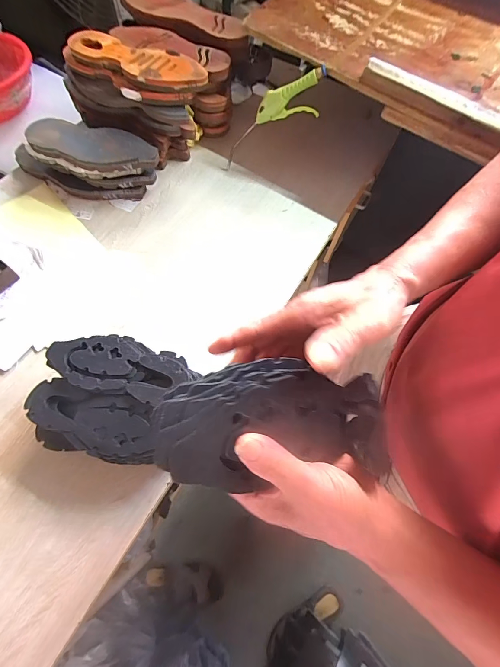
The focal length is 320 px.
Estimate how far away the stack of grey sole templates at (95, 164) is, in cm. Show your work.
Edge pixels: (15, 151), (156, 177)
Real size ≈ 29.7 cm
Apparent size = √((156 - 15)² + (177 - 151)²) = 143 px
Depth = focal length × real size / apparent size = 320 × 29.7 / 143 = 66.5 cm
